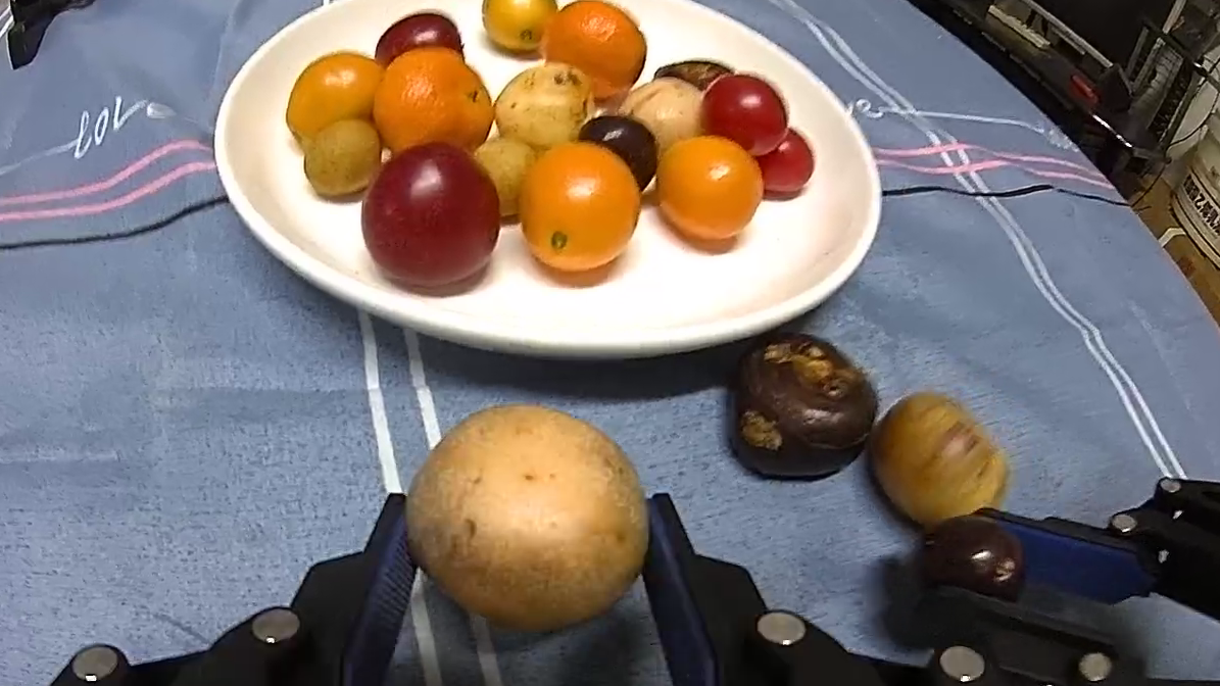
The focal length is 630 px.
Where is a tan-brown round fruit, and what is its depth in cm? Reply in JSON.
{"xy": [528, 522], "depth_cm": 10.0}
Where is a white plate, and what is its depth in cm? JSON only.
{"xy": [670, 296], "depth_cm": 19.9}
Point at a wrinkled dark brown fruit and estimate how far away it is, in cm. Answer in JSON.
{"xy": [800, 402], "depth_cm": 15.5}
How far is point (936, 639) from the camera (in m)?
0.134
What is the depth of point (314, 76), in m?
0.206
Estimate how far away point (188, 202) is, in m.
0.206
